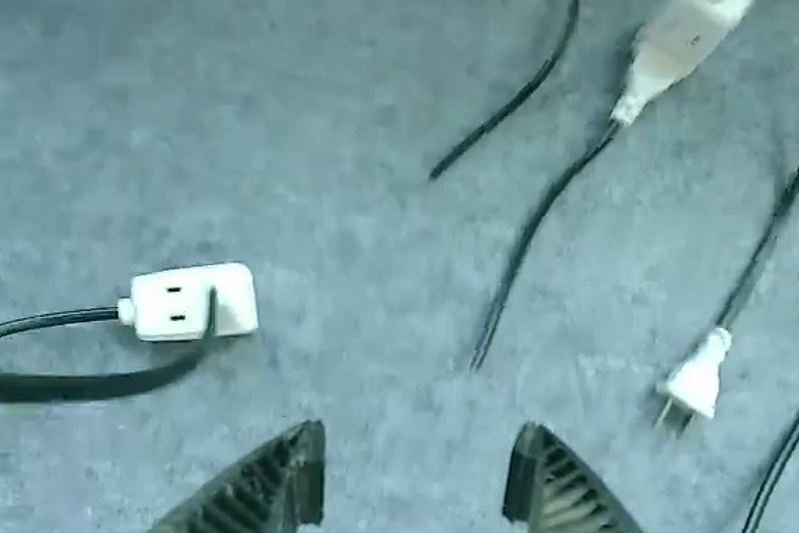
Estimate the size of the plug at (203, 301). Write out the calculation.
Actual size: about 5.7 cm
Endpoints: (118, 311), (254, 296)
Size in the image = sqrt((254 - 118)^2 + (311 - 296)^2) = 137 px
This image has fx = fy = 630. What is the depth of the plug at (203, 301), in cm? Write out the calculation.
Depth = focal length * actual size / size in the image = 630 * 5.7 / 137 = 26.2 cm
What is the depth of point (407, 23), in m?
0.29
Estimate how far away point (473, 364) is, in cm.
28.6
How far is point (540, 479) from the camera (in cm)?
11.1
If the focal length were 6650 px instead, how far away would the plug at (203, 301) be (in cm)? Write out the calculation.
Depth = focal length * actual size / size in the image = 6650 * 5.7 / 137 = 276.7 cm
